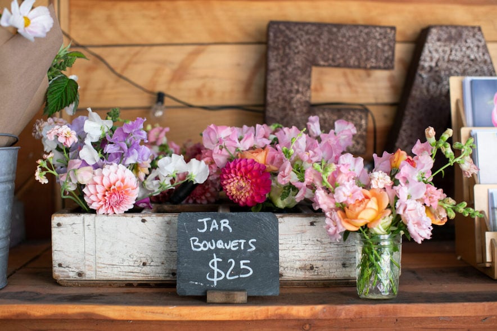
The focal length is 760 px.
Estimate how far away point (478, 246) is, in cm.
154.3
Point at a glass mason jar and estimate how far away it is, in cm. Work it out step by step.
Location: (378, 265)
Edges: (377, 298), (378, 235)
Span in the image = √((378 − 377)² + (298 − 235)²) = 63 px
True span ≈ 11.4 cm
Depth = focal length × true span / span in the image = 760 × 11.4 / 63 = 137.5 cm
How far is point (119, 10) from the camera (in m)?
1.893
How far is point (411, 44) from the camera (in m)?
1.901
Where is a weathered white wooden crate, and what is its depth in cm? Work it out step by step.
Location: (157, 250)
Edges: (52, 248), (353, 253)
Span in the image = √((353 − 52)² + (253 − 248)²) = 301 px
True span ≈ 56.6 cm
Depth = focal length × true span / span in the image = 760 × 56.6 / 301 = 142.9 cm
